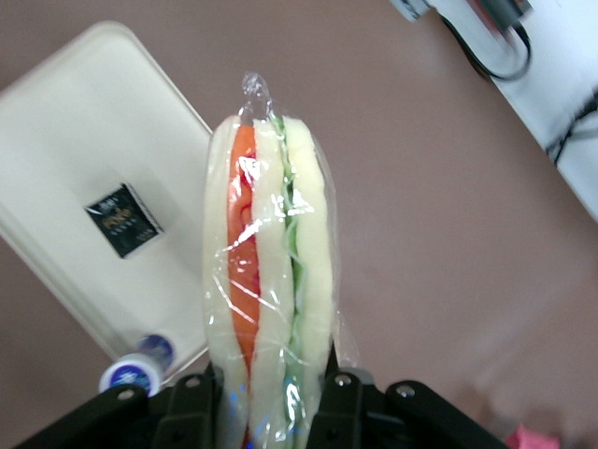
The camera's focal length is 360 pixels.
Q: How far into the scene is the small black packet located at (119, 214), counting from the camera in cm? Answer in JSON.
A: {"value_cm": 40.8}
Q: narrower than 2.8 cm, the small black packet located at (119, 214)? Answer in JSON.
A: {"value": false}
